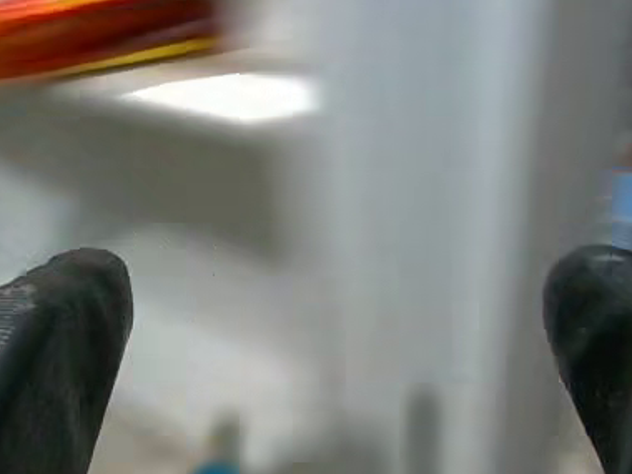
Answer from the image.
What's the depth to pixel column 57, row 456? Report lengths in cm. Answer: About 7.2 cm
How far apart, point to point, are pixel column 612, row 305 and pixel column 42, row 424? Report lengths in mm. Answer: About 68 mm
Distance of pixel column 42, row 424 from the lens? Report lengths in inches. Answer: About 2.7 in
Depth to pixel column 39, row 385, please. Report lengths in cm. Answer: About 6.9 cm
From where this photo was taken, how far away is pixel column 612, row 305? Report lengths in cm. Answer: About 8.5 cm
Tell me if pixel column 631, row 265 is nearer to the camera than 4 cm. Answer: Nope
